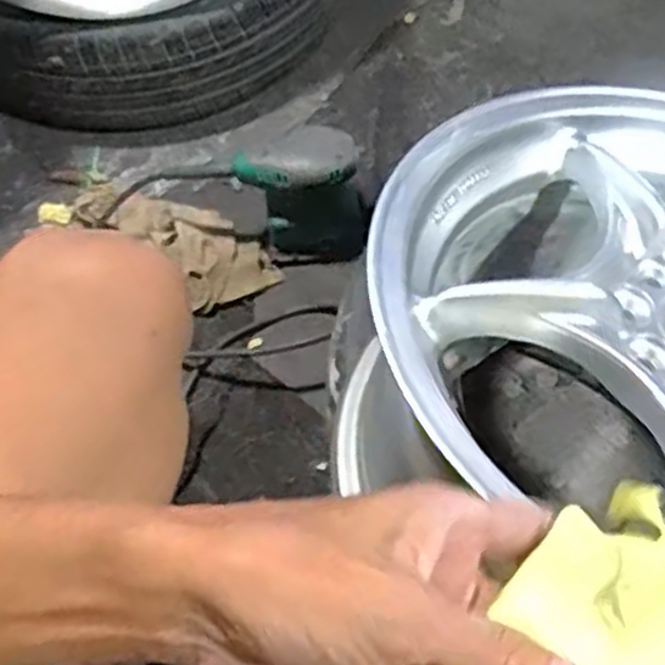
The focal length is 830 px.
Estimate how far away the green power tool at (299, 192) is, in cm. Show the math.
Opposite edges: (309, 125), (309, 256)
Real size across the line of sight ≈ 13.9 cm
Size in the image = 256 - 125 = 131 px
Depth = focal length * real size / size in the image = 830 * 13.9 / 131 = 88.1 cm
